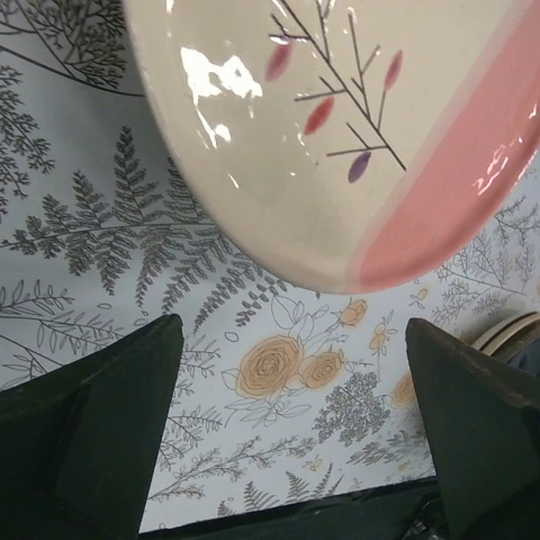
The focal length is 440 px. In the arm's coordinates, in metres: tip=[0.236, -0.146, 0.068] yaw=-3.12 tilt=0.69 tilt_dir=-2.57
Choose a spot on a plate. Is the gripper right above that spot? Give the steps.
Plate: at (352, 137)
Going straight down, the gripper lands at: (221, 263)
Gap right in the picture ~ 0.034 m
Gap up in the picture ~ 0.056 m
Picture right, in the arm's axes = (cos(yaw), sin(yaw)) = (cos(-3.12), sin(-3.12)) = (-1.000, -0.022)
Picture up, in the arm's axes = (-sin(yaw), cos(yaw)) = (0.022, -1.000)
Move = gap right * picture right + gap up * picture up = 0.034 * (-1.000, -0.022) + 0.056 * (0.022, -1.000) = (-0.033, -0.057) m
New position = tip + move = (0.236, -0.146) + (-0.033, -0.057) = (0.203, -0.203) m
Length of the move = sqrt((-0.033)**2 + (-0.057)**2) = 0.066 m
Lined up (within 0.02 m)? 0.066 >= 0.02, so no
